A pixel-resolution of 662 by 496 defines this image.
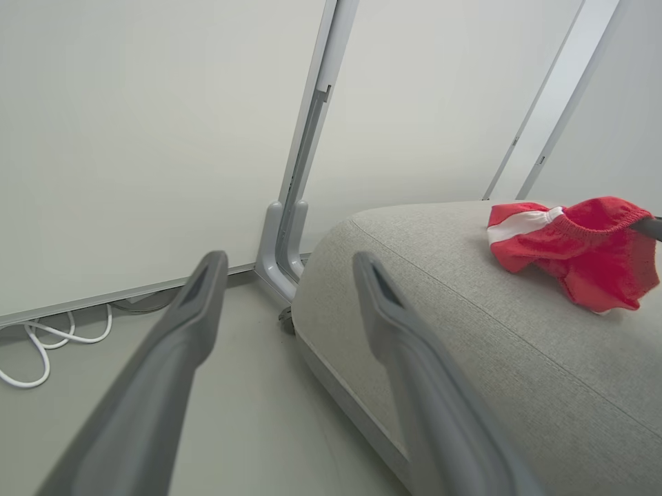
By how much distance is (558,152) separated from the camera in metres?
1.29

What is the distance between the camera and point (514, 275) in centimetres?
42.7

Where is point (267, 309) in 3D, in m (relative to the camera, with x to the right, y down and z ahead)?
(-0.148, 0.145, 0.788)

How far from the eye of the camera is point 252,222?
73.1 cm

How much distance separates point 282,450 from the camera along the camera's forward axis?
0.52 m

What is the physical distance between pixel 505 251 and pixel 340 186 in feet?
1.67

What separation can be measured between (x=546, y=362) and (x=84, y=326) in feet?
2.33

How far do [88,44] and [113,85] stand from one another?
5.4 cm

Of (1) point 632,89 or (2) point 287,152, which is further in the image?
(1) point 632,89

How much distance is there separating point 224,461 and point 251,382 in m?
0.14

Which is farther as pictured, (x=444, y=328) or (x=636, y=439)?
(x=444, y=328)

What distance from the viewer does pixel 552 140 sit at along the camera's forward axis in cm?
129.8

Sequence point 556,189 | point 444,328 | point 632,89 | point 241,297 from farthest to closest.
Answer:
point 556,189 > point 632,89 > point 241,297 > point 444,328

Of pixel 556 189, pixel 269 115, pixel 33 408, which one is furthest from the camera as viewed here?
pixel 556 189

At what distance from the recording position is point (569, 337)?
13.94 inches

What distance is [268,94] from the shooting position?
59.3 centimetres

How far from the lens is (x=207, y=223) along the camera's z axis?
0.65 m

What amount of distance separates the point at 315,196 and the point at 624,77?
1132 mm

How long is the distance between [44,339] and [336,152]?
687 mm

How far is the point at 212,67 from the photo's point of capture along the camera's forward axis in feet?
1.64

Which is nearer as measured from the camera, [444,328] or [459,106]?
[444,328]

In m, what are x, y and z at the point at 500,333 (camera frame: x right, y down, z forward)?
(0.176, 0.089, 0.366)

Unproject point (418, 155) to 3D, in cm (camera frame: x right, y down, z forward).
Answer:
(25.6, -27.4, 100.7)
